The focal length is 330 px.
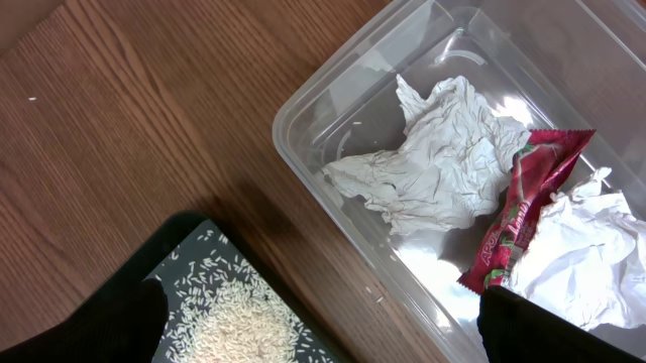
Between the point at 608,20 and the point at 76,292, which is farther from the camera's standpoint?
the point at 76,292

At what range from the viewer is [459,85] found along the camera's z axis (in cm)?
25.4

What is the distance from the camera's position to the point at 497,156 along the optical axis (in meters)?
0.24

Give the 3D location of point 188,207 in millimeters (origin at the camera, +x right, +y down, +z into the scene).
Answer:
(-121, 21, 288)

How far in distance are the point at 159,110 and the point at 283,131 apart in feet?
0.38

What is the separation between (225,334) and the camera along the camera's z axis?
0.895 ft

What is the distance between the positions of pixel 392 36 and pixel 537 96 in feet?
0.42

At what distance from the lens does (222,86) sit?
289mm

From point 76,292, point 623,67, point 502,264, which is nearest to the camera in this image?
point 502,264

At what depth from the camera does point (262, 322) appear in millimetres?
271

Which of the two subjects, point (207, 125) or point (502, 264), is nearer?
point (502, 264)

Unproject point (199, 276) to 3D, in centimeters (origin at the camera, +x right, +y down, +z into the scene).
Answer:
(-10.6, 7.9, 27.4)

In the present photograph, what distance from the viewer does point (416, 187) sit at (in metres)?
0.24

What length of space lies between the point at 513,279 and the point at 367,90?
0.592 feet

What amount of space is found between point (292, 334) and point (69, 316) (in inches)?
8.08

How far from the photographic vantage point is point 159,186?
291 mm

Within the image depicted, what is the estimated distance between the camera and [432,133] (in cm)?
24.7

